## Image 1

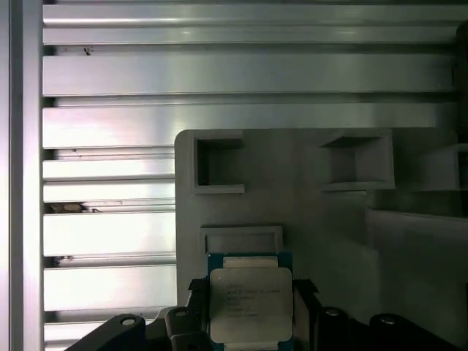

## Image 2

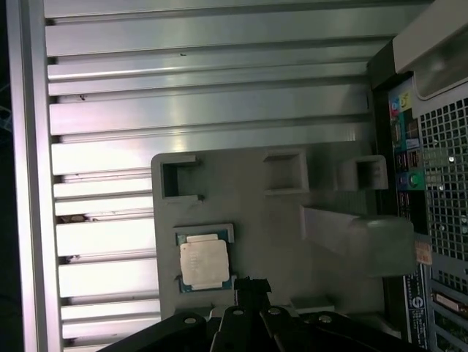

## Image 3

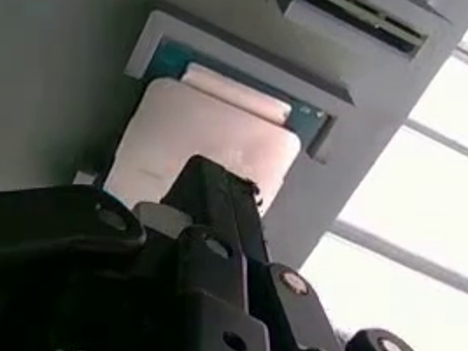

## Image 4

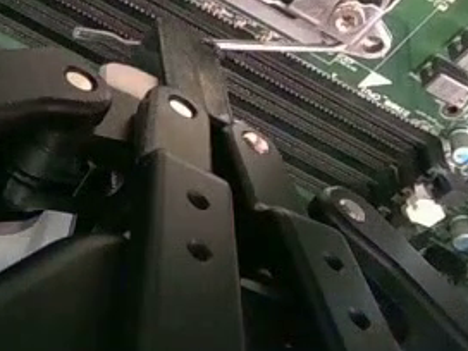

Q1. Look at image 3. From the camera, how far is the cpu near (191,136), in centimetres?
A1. 17.9

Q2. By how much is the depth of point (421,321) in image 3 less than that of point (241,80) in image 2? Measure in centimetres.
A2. 5.4

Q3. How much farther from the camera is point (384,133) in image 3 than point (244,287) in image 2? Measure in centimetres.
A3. 4.9

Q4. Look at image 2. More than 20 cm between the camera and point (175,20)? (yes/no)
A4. yes

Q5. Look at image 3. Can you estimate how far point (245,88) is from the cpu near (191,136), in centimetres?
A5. 1.8

